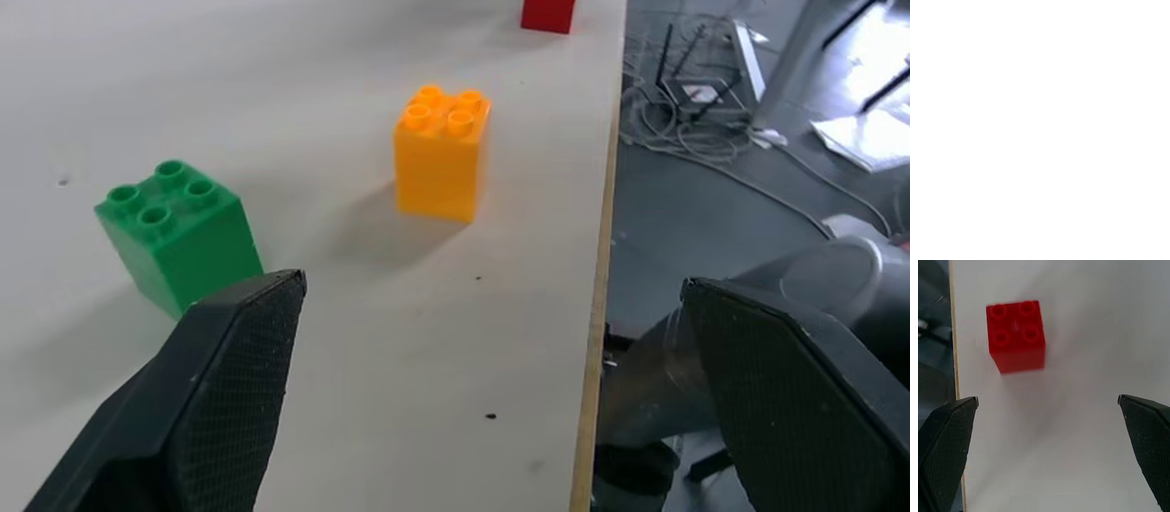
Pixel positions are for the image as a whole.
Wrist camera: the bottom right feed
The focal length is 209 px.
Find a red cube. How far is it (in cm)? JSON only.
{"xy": [1016, 335], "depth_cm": 11.3}
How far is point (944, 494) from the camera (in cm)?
6.5
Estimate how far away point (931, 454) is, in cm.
5.9
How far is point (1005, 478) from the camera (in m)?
0.13
